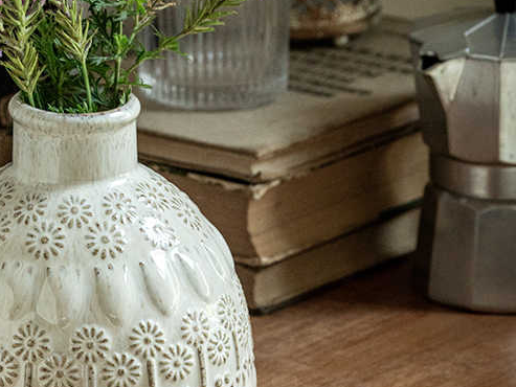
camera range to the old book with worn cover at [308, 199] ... 123.7 centimetres
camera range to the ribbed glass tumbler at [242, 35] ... 129.5 centimetres
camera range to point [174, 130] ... 123.7 centimetres
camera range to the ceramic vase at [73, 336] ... 99.2 centimetres
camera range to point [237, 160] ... 120.8 centimetres
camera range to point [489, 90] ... 120.0 centimetres
